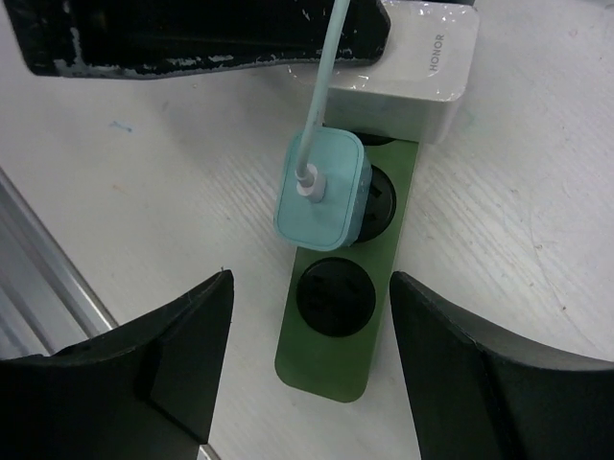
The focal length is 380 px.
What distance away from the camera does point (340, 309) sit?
171 mm

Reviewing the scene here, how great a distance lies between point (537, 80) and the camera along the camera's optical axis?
0.598 ft

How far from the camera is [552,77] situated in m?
0.181

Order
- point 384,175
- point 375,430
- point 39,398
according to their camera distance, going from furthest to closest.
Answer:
point 375,430
point 384,175
point 39,398

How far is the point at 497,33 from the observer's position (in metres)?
0.186

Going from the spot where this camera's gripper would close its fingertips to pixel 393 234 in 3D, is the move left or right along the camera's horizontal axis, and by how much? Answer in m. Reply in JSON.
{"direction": "right", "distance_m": 0.037}

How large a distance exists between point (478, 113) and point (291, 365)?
0.507ft

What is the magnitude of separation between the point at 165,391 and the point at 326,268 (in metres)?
0.098

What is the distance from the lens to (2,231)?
0.244 metres

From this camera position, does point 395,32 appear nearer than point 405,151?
Yes

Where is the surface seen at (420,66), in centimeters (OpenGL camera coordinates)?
(3.1, 5.0, -11.0)

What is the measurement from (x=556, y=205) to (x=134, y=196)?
0.757 feet

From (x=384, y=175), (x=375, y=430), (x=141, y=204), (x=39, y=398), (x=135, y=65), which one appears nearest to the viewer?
(x=39, y=398)

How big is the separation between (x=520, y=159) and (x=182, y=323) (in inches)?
6.79

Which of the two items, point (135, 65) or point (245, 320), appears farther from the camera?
point (245, 320)

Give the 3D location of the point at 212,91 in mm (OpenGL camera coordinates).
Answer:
(-59, 83, -216)

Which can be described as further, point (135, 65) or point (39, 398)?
point (135, 65)

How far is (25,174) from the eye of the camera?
0.793ft

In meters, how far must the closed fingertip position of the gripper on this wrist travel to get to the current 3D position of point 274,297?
0.066

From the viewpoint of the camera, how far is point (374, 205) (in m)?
0.168

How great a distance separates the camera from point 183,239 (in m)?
0.220

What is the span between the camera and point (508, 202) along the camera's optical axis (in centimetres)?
18.6

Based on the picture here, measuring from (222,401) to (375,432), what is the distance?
8.8 centimetres

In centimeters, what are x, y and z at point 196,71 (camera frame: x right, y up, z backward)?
(-2.9, 4.0, -9.0)

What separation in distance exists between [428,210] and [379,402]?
105 millimetres

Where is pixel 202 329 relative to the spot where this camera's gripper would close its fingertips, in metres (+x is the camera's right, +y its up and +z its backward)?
(-0.032, -0.010, 0.038)

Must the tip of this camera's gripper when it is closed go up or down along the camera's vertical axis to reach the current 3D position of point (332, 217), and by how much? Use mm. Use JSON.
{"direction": "up", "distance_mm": 24}
